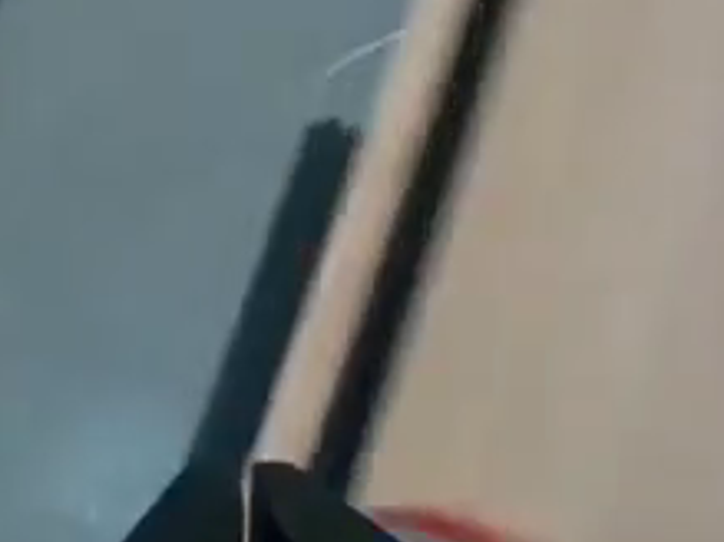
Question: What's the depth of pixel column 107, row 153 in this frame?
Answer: 142 centimeters

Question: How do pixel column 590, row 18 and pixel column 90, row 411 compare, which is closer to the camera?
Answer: pixel column 590, row 18

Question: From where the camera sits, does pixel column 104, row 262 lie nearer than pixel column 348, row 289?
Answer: no

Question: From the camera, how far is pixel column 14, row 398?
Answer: 132 centimeters

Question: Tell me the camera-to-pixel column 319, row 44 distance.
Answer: 139 centimeters

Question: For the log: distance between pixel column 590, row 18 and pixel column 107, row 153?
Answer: 118 centimeters

